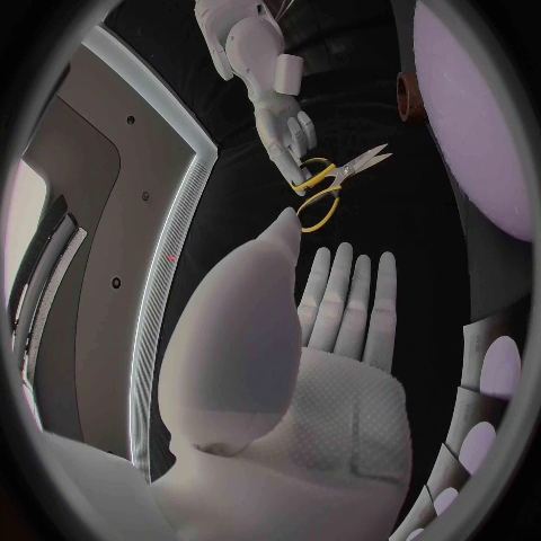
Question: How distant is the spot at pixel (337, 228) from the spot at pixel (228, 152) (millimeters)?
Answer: ~1369 millimeters

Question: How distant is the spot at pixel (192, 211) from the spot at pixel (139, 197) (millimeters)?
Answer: ~527 millimeters

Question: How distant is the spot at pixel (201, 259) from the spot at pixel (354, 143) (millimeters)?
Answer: ~1193 millimeters

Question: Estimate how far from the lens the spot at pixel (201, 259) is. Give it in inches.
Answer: ~42.8 inches

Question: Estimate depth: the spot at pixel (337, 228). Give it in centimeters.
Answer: ~61.6 centimeters

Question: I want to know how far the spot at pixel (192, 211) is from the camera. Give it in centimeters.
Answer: ~135.5 centimeters

